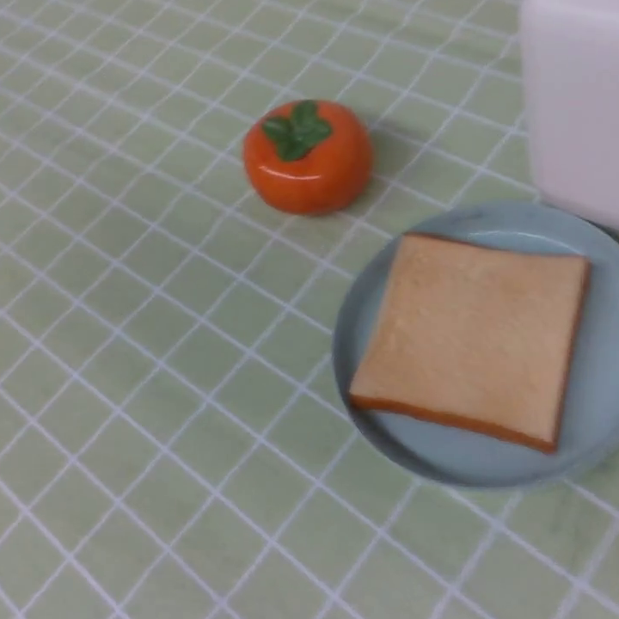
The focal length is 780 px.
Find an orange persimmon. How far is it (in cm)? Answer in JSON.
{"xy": [306, 143], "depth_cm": 52.6}
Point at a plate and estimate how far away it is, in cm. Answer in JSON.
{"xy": [455, 456], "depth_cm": 43.6}
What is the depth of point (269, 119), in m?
0.542
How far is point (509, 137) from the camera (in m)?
0.562
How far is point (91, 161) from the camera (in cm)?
66.9
